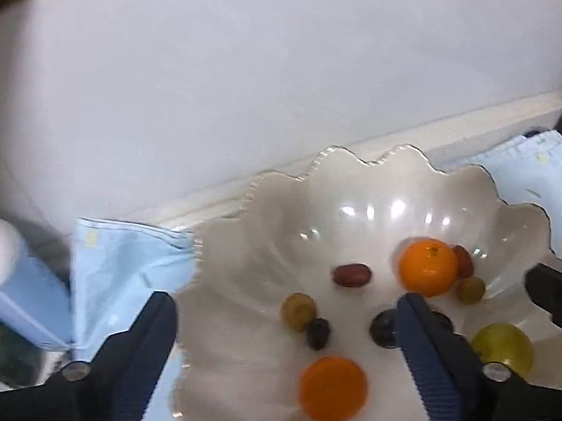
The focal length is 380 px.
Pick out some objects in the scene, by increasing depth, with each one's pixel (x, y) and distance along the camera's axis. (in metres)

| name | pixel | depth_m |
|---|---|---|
| yellow-green fruit | [506, 344] | 0.196 |
| dark purple grape | [382, 330] | 0.242 |
| dark purple grape | [318, 330] | 0.250 |
| yellow-green fruit | [297, 310] | 0.256 |
| orange fruit | [427, 267] | 0.258 |

